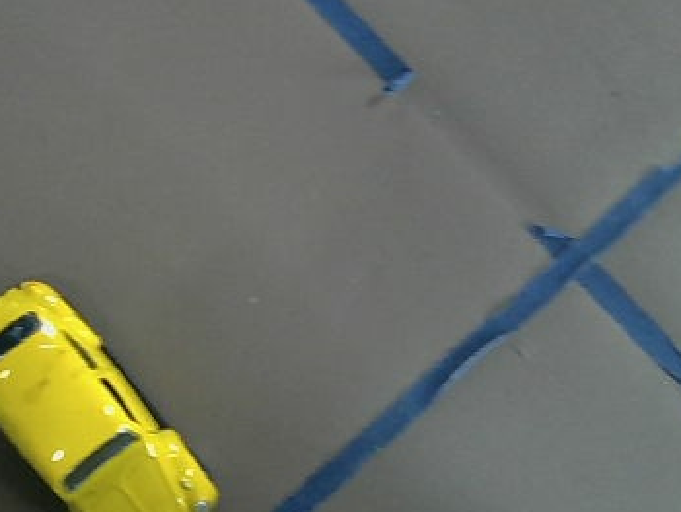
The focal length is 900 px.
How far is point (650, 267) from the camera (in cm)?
32.0
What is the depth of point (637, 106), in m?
0.32
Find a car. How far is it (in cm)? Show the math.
Position in the image: (39, 370)
Edges: (30, 462), (132, 384)
Size in the image = √((132 - 30)² + (462 - 384)²) = 128 px
Actual size ≈ 4.4 cm
Distance from the camera = focal length × actual size / size in the image = 900 × 4.4 / 128 = 30.9 cm
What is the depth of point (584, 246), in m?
0.32
